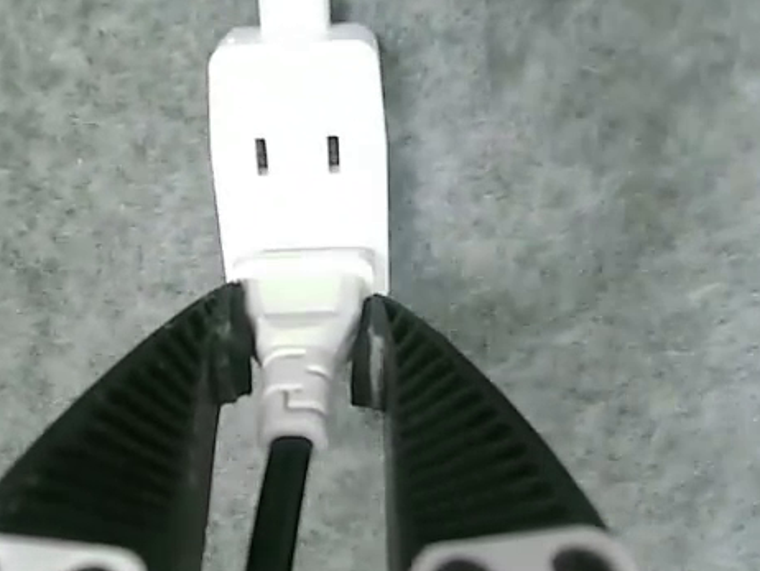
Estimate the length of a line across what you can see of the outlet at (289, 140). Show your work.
True size ≈ 2.9 cm
Opposite edges: (212, 143), (386, 137)
Size in pixels = √((386 - 212)² + (143 - 137)²) = 174 px
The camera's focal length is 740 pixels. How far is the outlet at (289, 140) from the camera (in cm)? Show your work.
Distance = focal length × true size / size in pixels = 740 × 2.9 / 174 = 12.3 cm
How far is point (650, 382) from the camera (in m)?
0.17
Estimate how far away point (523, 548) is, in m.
0.07
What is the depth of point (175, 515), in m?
0.08
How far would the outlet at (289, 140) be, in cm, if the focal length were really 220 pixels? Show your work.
Distance = focal length × true size / size in pixels = 220 × 2.9 / 174 = 3.7 cm
